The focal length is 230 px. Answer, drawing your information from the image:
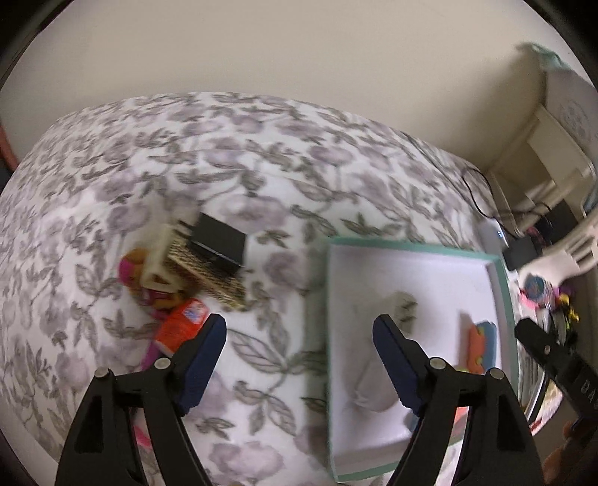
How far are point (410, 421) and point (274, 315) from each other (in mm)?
184

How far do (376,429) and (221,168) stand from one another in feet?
1.113

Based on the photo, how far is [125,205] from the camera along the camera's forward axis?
0.732ft

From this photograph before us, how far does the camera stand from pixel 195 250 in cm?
17.0

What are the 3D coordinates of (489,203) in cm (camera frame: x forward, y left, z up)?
(36.2, -41.7, 11.8)

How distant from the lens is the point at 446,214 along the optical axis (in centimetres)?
30.3

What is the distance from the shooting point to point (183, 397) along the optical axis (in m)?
0.060

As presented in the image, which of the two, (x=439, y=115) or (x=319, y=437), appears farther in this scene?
(x=439, y=115)

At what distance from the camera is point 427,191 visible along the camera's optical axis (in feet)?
1.036

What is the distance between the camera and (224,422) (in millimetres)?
154

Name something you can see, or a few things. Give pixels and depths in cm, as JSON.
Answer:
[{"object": "black charger cube", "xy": [219, 239], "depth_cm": 18.4}, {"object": "pink toy", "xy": [130, 270], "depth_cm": 16.4}, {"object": "gold patterned box", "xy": [209, 276], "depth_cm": 17.4}, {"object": "white plug adapter", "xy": [402, 305], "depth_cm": 18.0}, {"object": "orange box", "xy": [183, 325], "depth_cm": 15.6}, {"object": "coral-and-blue plastic toy", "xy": [482, 345], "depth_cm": 18.9}]

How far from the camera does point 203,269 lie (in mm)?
170

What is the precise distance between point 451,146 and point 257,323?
0.573m

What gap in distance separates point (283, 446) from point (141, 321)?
0.176 metres

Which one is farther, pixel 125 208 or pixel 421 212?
pixel 421 212

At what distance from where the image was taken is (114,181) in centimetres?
23.4

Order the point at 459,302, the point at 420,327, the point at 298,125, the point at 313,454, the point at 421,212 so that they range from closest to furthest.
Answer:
the point at 313,454 → the point at 420,327 → the point at 459,302 → the point at 421,212 → the point at 298,125

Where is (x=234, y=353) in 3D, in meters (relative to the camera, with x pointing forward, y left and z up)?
(0.184, 0.056, -0.084)
